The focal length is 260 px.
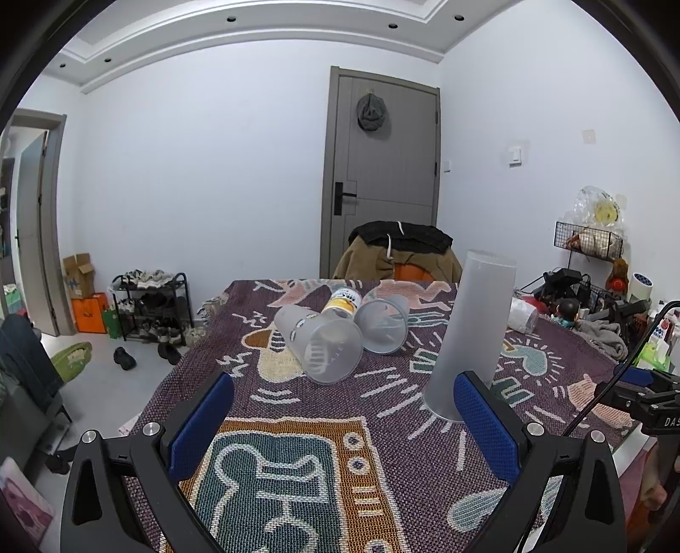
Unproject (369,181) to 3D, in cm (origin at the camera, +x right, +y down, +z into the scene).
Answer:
(19.5, -82.0, 174.6)

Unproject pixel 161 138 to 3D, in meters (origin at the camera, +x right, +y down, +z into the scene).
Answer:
(-1.338, -1.164, 1.329)

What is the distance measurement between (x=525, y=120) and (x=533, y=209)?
486 mm

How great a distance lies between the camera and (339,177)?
1.703m

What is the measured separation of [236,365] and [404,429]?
0.782 feet

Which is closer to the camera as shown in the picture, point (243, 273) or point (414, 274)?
point (414, 274)

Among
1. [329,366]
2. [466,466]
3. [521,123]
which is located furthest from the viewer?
[521,123]

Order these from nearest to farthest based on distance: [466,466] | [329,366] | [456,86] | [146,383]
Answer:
[466,466] → [329,366] → [146,383] → [456,86]

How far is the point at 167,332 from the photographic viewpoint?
157.8cm

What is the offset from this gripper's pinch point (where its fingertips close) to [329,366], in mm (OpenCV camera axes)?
(-16, 53, 187)

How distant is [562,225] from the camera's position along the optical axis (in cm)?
68.4

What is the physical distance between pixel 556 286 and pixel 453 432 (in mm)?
651

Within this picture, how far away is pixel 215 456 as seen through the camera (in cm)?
19.1

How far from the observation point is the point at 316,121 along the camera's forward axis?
1.538 metres

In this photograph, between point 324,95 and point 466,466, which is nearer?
point 466,466

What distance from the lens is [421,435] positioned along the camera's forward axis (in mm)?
240

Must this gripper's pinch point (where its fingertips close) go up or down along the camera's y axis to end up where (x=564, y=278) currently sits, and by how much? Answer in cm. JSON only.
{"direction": "up", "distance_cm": 8.3}

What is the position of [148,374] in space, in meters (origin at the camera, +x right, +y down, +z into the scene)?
(-1.248, 0.505, 1.292)

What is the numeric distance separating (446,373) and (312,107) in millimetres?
1901

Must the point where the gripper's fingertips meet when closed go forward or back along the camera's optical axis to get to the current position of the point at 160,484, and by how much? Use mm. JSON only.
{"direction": "back", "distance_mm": 90}

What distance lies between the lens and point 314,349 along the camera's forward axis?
0.303m

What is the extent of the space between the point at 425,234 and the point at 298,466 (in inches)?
47.46

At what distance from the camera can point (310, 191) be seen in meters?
1.707

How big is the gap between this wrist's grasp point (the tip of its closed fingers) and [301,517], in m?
0.143

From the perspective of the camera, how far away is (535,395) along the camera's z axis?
0.279m

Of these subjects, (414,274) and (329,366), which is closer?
(329,366)

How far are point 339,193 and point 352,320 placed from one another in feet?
5.017
